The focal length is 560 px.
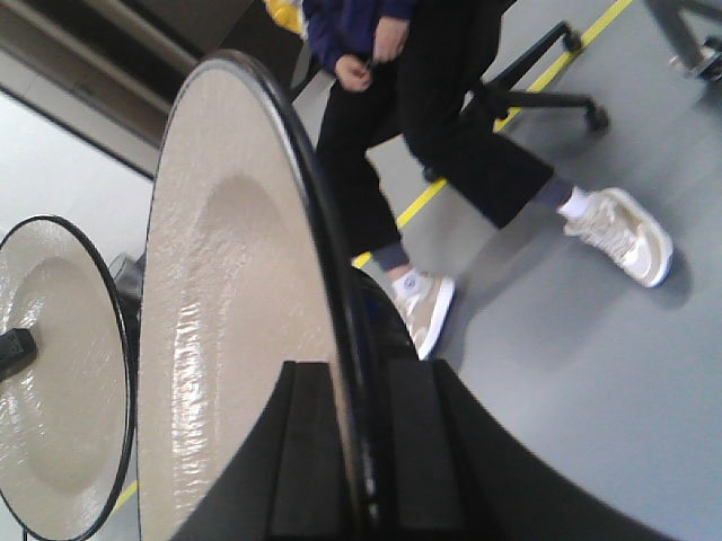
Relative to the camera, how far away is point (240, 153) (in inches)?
6.83

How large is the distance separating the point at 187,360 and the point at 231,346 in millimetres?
34

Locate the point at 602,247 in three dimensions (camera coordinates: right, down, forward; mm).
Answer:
(544, -13, 1263)

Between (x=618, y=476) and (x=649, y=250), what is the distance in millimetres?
457

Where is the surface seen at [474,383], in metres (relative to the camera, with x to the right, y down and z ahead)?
(0.278, 0.322, 1.373)

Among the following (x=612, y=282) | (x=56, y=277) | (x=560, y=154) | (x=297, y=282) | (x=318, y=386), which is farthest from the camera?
(x=560, y=154)

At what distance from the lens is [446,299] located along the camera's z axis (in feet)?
4.95

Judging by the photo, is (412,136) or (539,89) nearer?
(412,136)

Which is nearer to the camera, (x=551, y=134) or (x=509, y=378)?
(x=509, y=378)

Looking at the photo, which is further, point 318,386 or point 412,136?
point 412,136

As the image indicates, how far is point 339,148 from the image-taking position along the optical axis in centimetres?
143.5

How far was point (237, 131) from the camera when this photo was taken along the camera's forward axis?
0.17m

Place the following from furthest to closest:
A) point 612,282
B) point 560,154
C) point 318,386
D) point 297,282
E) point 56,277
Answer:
point 560,154 > point 612,282 > point 56,277 > point 297,282 > point 318,386

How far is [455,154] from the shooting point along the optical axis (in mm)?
1326

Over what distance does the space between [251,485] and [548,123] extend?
1731mm

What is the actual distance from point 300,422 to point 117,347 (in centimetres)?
32.7

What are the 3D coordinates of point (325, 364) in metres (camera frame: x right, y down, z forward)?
(-0.007, 0.022, 0.110)

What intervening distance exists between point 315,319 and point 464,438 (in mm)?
80

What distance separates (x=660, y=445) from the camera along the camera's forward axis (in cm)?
102.6

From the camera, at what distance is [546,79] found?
1764 millimetres

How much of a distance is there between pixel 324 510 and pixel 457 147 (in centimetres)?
130.0

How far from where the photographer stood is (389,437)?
9.0cm

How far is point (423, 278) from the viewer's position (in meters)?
1.54
